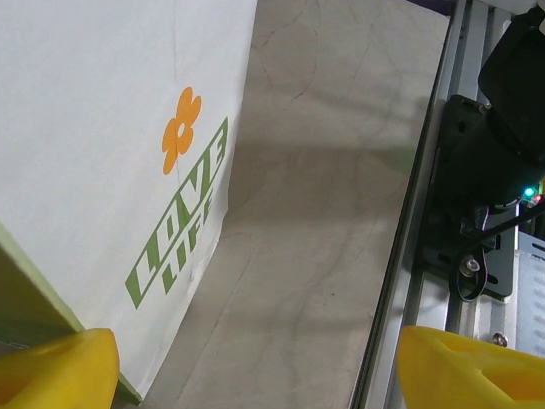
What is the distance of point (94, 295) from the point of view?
96 mm

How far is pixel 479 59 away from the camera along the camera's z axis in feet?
1.488

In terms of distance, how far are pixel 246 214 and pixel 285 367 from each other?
0.107m

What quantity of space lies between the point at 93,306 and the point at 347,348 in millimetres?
193

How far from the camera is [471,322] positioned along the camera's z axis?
0.917 feet

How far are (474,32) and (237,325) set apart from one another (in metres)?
0.455

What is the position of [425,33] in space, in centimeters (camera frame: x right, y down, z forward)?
(17.7, -19.8, 45.8)

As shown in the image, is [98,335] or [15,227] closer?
[15,227]

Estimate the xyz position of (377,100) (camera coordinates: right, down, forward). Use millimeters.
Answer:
(101, -100, 381)

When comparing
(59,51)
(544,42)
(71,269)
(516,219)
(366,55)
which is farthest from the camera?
(366,55)

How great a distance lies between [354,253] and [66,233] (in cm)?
23.8

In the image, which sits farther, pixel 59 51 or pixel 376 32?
pixel 376 32

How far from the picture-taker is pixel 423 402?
0.083 meters

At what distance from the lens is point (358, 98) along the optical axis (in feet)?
1.235

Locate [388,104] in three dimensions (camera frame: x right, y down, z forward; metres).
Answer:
(0.111, -0.096, 0.381)

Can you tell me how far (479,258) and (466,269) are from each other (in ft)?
0.050

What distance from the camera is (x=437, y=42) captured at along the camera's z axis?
1.488 feet

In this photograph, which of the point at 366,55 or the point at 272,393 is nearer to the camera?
the point at 272,393

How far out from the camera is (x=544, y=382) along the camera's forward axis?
70 millimetres

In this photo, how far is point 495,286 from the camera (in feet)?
0.954

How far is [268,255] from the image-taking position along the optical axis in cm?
27.4

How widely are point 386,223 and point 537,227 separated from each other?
0.469 feet

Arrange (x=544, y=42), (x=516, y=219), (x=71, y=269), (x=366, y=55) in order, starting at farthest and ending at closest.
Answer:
(x=366, y=55) > (x=516, y=219) > (x=544, y=42) > (x=71, y=269)
